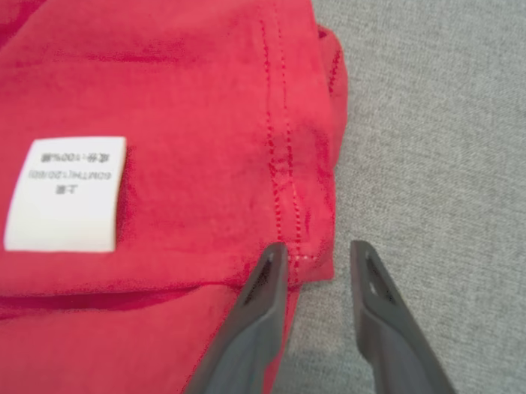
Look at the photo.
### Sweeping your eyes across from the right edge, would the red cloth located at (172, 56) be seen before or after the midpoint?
after

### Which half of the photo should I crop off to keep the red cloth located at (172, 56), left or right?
right

